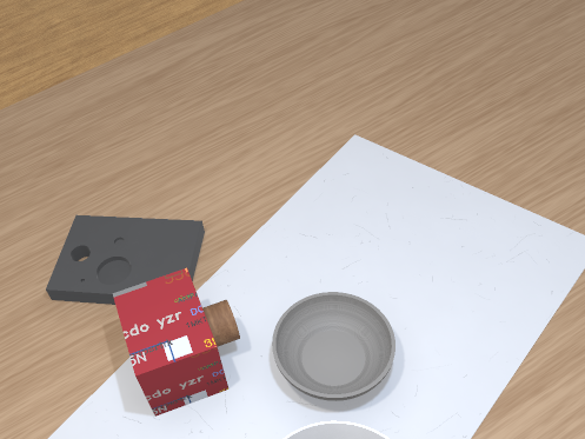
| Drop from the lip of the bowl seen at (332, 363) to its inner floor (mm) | 26 mm |
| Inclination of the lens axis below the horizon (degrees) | 49° |
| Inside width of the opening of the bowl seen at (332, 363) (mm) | 98 mm |
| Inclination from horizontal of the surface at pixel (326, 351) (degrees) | 0° |
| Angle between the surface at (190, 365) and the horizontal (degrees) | 90° |
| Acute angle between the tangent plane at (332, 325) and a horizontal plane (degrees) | 30° |
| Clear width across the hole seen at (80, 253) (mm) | 21 mm |
